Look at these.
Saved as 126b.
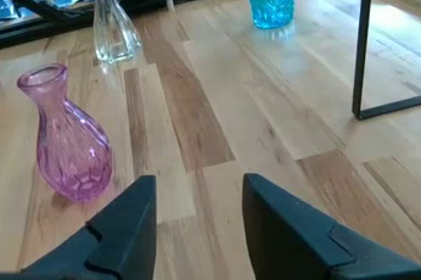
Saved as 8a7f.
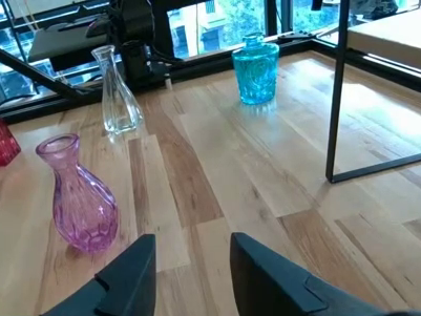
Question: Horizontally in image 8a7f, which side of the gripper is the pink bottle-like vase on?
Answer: Left

